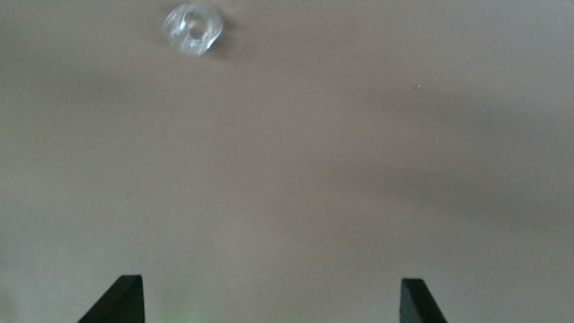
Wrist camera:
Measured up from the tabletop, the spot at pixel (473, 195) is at 0.0 inches.
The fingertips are 14.6 inches off the tabletop.
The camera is 19.8 inches above the tabletop.
